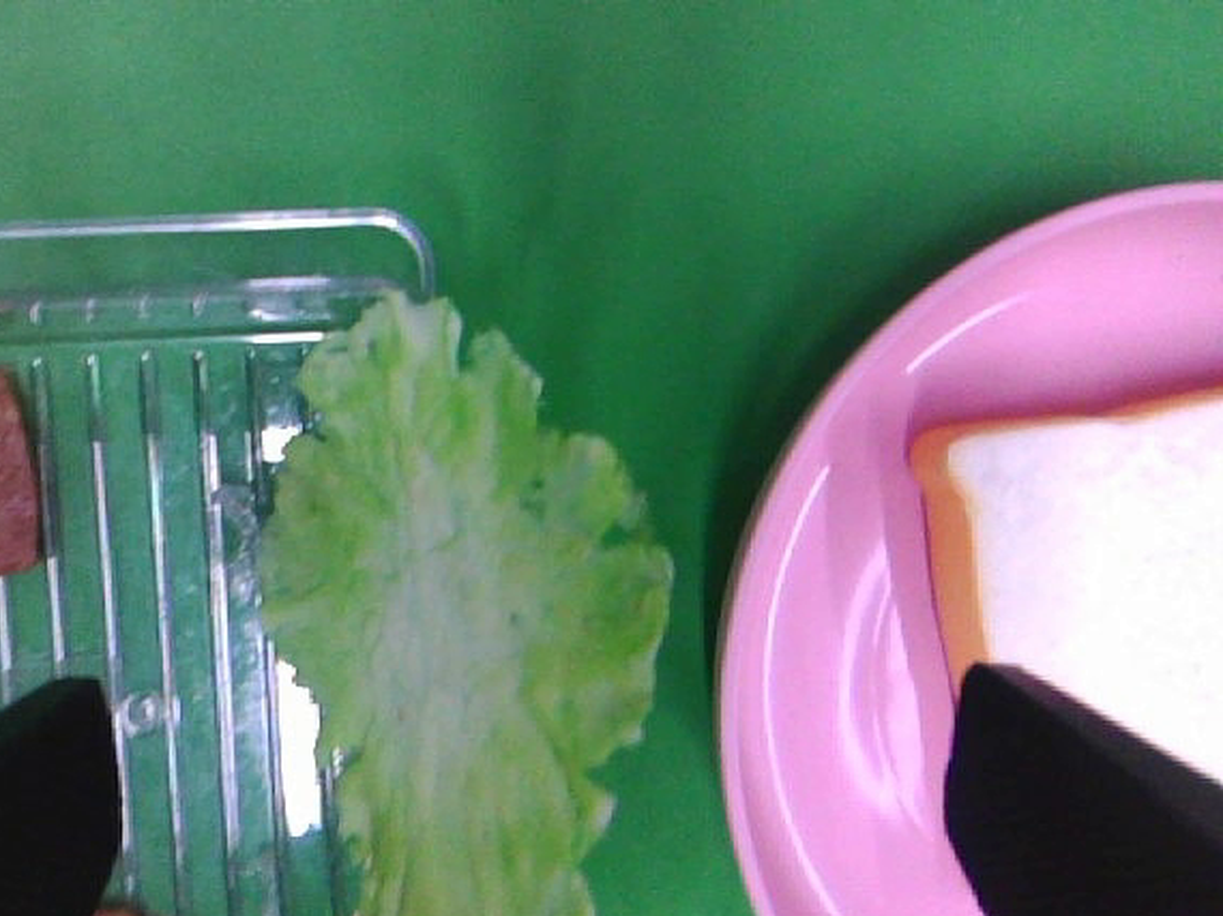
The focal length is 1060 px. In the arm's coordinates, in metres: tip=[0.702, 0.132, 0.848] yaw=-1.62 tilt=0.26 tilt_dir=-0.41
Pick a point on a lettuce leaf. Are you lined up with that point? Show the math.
Lettuce leaf: pixel (466, 573)
Where the gripper would land: (502, 647)
Error right in the picture ~ -0.004 m
Error up in the picture ~ 0.009 m
Picture right, in the arm's axes = (cos(yaw), sin(yaw)) = (cos(-1.62), sin(-1.62)) = (-0.049, -0.999)
Picture up, in the arm's axes = (-sin(yaw), cos(yaw)) = (0.999, -0.049)
Move = error right * picture right + error up * picture up = -0.004 * (-0.049, -0.999) + 0.009 * (0.999, -0.049) = (0.009, 0.004) m
Goal = tip + move = (0.702, 0.132) + (0.009, 0.004) = (0.711, 0.136) m
Length of the move = sqrt(0.009**2 + 0.004**2) = 0.010 m
Lined up (within 0.02 m)? 0.010 < 0.02, so yes
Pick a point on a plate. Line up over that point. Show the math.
Plate: pixel (1091, 309)
Where the gripper would land: (502, 647)
Error right in the picture ~ 0.134 m
Error up in the picture ~ 0.055 m
Picture right, in the arm's axes = (cos(yaw), sin(yaw)) = (cos(-1.62), sin(-1.62)) = (-0.049, -0.999)
Picture up, in the arm's axes = (-sin(yaw), cos(yaw)) = (0.999, -0.049)
Move = error right * picture right + error up * picture up = 0.134 * (-0.049, -0.999) + 0.055 * (0.999, -0.049) = (0.048, -0.137) m
Goal = tip + move = (0.702, 0.132) + (0.048, -0.137) = (0.750, -0.005) m
Length of the move = sqrt(0.048**2 + (-0.137)**2) = 0.145 m
Lined up before the move (within 0.02 m)? 0.145 >= 0.02, so no
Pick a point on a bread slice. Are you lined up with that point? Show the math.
Bread slice: pixel (1073, 524)
Where the gripper would land: (502, 647)
Error right in the picture ~ 0.121 m
Error up in the picture ~ 0.011 m
Picture right, in the arm's axes = (cos(yaw), sin(yaw)) = (cos(-1.62), sin(-1.62)) = (-0.049, -0.999)
Picture up, in the arm's axes = (-sin(yaw), cos(yaw)) = (0.999, -0.049)
Move = error right * picture right + error up * picture up = 0.121 * (-0.049, -0.999) + 0.011 * (0.999, -0.049) = (0.005, -0.121) m
Goal = tip + move = (0.702, 0.132) + (0.005, -0.121) = (0.707, 0.011) m
Length of the move = sqrt(0.005**2 + (-0.121)**2) = 0.121 m
Lined up (within 0.02 m)? 0.121 >= 0.02, so no
